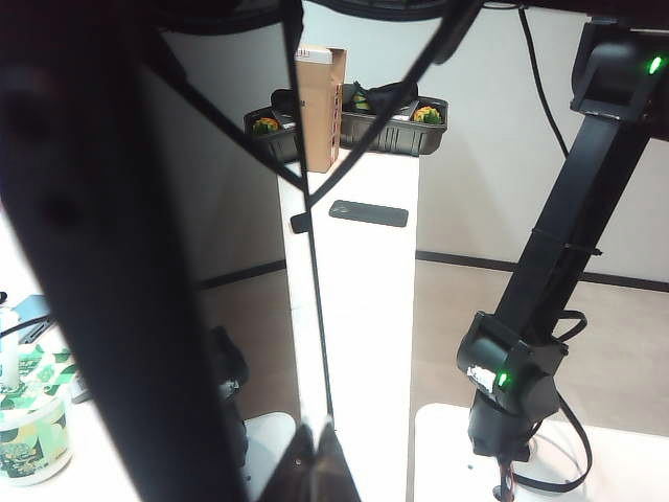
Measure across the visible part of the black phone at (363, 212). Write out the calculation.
Physical size ≈ 16.3 cm
Endpoints: (331, 208), (407, 218)
Size in the image = √((407 - 331)² + (218 - 208)²) = 77 px
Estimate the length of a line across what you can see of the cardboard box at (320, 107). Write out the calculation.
Physical size ≈ 30.0 cm
Endpoints: (320, 46), (320, 172)
Size in the image = 172 - 46 = 126 px
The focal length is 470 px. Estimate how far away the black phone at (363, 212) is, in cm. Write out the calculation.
Distance from the camera = focal length × physical size / size in the image = 470 × 16.3 / 77 = 99.5 cm
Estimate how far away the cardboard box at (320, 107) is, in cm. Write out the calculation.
Distance from the camera = focal length × physical size / size in the image = 470 × 30.0 / 126 = 111.9 cm
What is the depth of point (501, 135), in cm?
202.7
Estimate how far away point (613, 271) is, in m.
2.153
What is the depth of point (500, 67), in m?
1.898
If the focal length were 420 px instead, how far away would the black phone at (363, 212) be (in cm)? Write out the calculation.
Distance from the camera = focal length × physical size / size in the image = 420 × 16.3 / 77 = 88.9 cm
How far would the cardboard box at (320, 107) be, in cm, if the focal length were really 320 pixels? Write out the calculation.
Distance from the camera = focal length × physical size / size in the image = 320 × 30.0 / 126 = 76.2 cm
